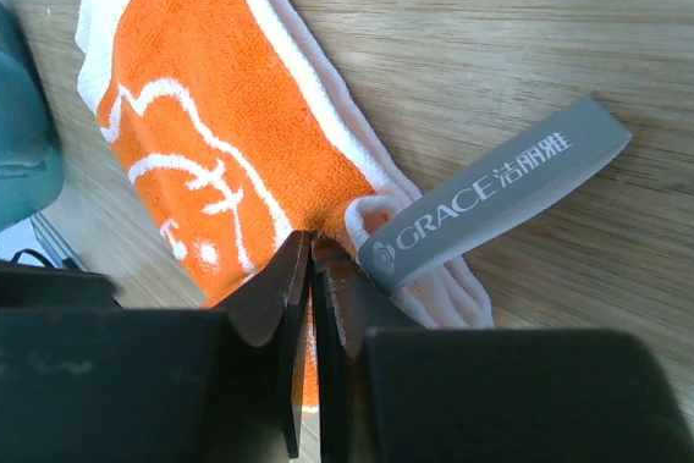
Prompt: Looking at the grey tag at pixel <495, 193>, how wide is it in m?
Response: It's about 0.016 meters across.

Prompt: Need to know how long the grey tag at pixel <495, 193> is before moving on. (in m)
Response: Somewhere around 0.058 meters.

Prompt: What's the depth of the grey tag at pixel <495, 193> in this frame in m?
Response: 0.097 meters, roughly.

